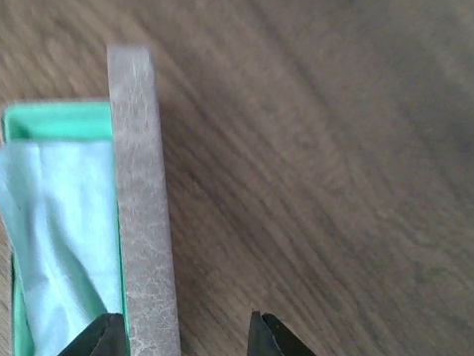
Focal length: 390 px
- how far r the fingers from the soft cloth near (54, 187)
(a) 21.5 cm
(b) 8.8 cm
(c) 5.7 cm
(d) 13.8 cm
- (d)
